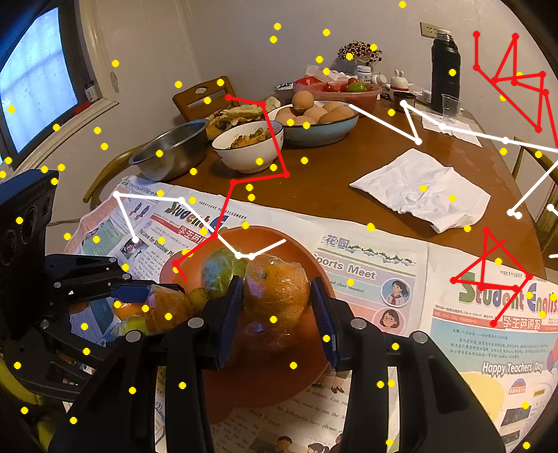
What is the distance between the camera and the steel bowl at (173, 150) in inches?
That's 12.7 in.
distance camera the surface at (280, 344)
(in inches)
I'd say 4.6 in.
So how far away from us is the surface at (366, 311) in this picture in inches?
I'd say 5.9 in.
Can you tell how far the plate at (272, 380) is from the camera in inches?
The plate at (272, 380) sits about 4.6 in away.
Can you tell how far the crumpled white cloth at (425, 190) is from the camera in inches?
About 8.6 in.
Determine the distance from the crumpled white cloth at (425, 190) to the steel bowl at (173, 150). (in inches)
About 15.4 in, straight-line.
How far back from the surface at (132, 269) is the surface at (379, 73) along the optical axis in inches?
It's 18.6 in farther away.
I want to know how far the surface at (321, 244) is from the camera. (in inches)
Depth: 7.9 in.
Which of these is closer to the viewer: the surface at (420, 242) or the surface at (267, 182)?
Looks like the surface at (420, 242).
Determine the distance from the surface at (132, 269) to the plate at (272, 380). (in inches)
approx 8.7 in
